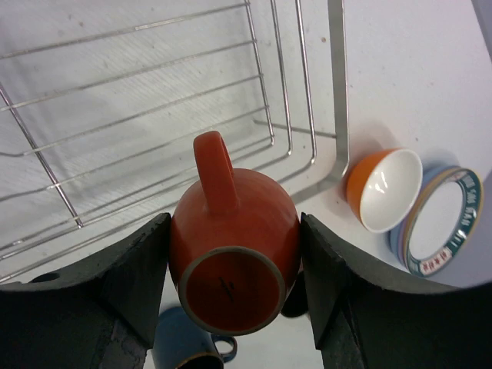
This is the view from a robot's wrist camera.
Judging by the image, how wide do you think the orange mug @ 234,253 is?
a: 56 millimetres
b: 110 millimetres
Answer: a
